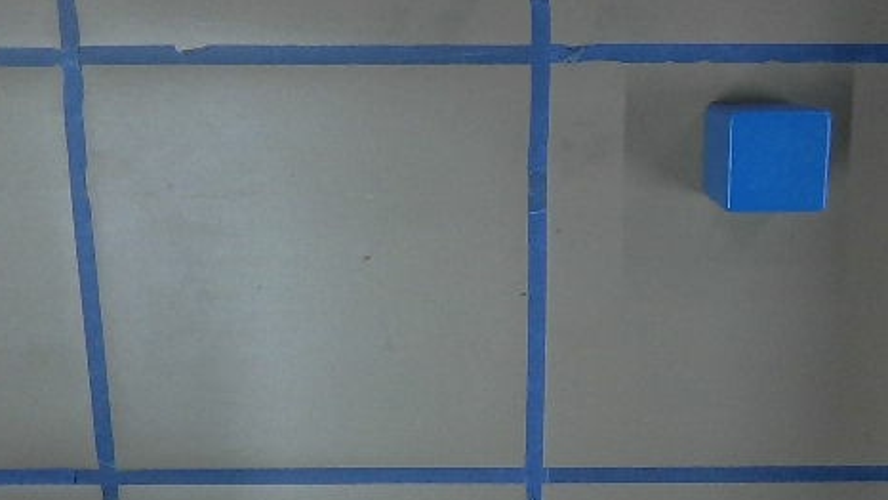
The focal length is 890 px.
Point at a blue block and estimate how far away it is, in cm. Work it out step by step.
Pixel: (765, 147)
Endpoints: (706, 157), (829, 157)
Size in pixels = 829 - 706 = 123 px
Real size: about 6.0 cm
Depth = focal length * real size / size in pixels = 890 * 6.0 / 123 = 43.4 cm
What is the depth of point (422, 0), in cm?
45.7
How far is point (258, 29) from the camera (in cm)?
45.9
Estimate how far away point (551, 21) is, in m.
0.459
